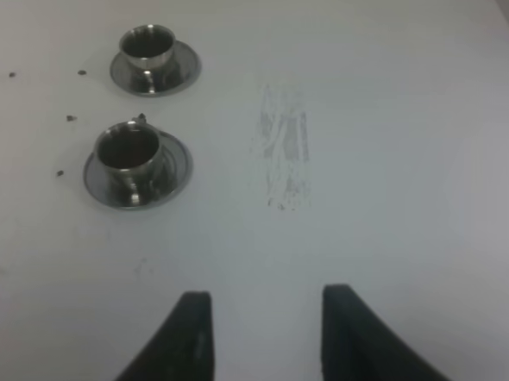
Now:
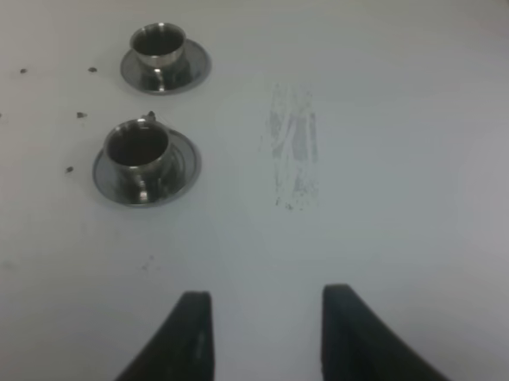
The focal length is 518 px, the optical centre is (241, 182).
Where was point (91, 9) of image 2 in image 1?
[79, 12]
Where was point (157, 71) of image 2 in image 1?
[147, 73]
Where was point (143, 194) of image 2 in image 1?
[135, 197]
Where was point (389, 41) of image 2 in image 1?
[378, 40]
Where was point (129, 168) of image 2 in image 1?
[120, 171]
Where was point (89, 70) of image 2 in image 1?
[78, 73]
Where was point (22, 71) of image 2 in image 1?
[11, 74]
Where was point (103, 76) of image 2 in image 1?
[93, 79]
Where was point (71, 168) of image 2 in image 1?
[61, 172]
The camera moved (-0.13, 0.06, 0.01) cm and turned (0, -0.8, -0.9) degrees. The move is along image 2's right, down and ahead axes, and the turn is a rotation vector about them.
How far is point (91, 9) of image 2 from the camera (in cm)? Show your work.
Same point in image 1: (79, 12)
Lens distortion: small
Corrected for the turn = (79, 12) rotated by (0, 0.8, 0.9) degrees = (90, 10)
Disparity in x = 90 − 91 = -1 px, too small to triangulate
Estimated depth ≈ 64.8 cm
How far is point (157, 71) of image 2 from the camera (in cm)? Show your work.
Same point in image 1: (147, 73)
Lens distortion: small
Corrected for the turn = (147, 73) rotated by (0, 0.8, 0.9) degrees = (156, 72)
Disparity in x = 156 − 157 = -1 px, too small to triangulate
Estimated depth ≈ 53.6 cm
